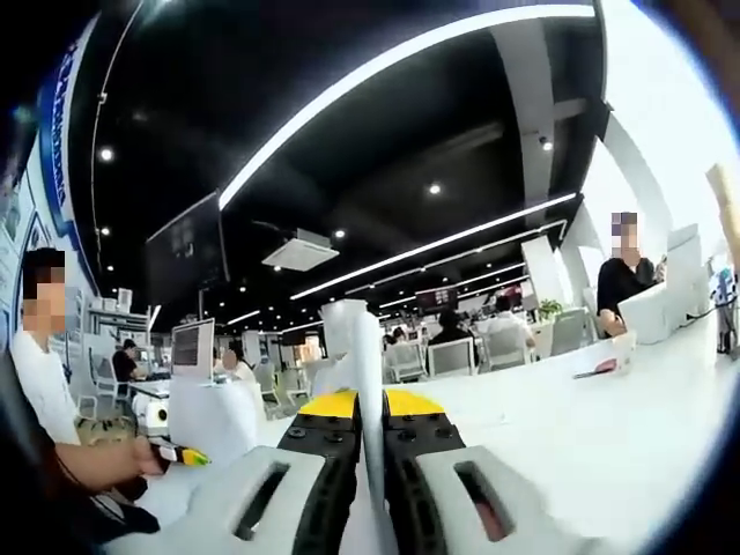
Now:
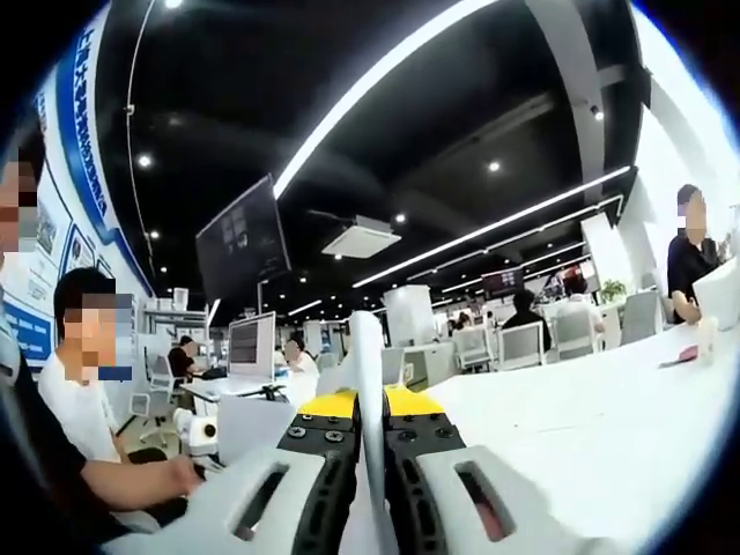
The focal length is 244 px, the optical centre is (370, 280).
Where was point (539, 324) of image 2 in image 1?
[469, 340]
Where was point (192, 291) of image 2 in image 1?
[135, 294]
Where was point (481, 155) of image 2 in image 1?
[427, 177]
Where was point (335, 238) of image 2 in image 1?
[276, 250]
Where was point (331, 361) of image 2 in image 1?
[268, 371]
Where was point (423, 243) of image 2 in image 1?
[362, 259]
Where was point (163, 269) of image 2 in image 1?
[110, 268]
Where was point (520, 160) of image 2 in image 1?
[464, 183]
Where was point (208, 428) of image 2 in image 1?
[161, 413]
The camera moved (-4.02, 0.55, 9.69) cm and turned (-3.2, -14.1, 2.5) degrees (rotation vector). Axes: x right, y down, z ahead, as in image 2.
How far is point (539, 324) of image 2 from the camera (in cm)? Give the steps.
Match in image 1: (469, 340)
Lens distortion: too large to triangulate
Estimated depth ≈ 170.9 cm
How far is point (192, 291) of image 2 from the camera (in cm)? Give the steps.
Match in image 1: (135, 294)
Lens distortion: too large to triangulate
Estimated depth ≈ 492.1 cm
